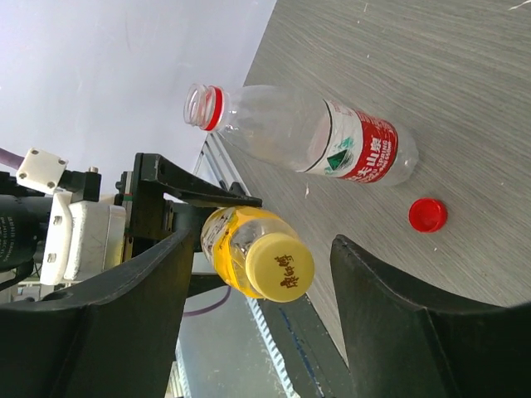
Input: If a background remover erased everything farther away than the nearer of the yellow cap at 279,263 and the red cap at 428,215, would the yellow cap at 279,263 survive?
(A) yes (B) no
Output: (A) yes
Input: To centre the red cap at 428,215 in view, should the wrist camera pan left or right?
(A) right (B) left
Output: (A) right
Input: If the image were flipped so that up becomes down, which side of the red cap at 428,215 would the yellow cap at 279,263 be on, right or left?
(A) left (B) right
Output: (A) left
